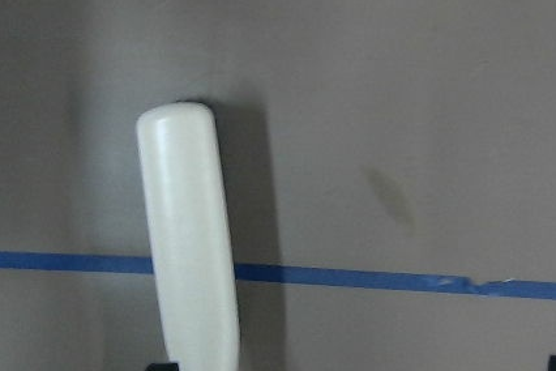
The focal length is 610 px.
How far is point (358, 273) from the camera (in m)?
0.380
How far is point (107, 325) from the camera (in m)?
0.386
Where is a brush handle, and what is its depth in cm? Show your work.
Position in the image: (176, 133)
Endpoints: (158, 291), (234, 281)
Size in pixels = √((234 − 158)² + (291 − 281)²) = 77 px
True size ≈ 4.1 cm
Depth = focal length × true size / size in pixels = 610 × 4.1 / 77 = 32.5 cm
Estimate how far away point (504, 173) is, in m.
0.380
